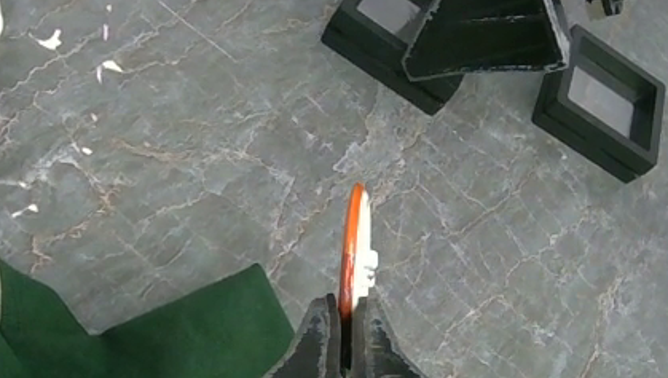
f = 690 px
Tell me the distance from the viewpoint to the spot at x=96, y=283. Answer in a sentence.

Its depth is about 251 millimeters.

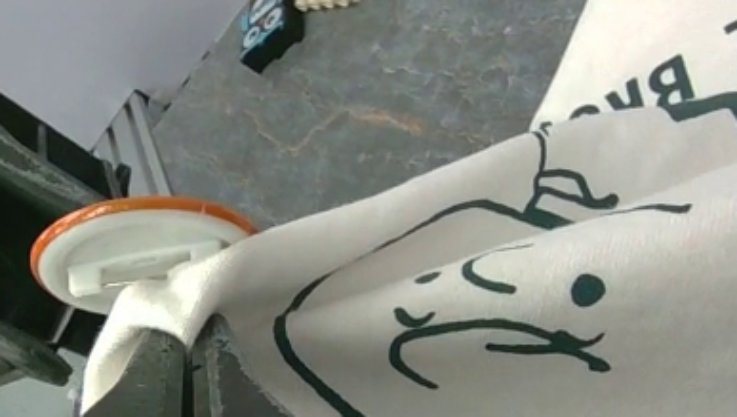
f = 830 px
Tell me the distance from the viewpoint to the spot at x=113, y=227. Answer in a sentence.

Its depth is about 142 millimeters.

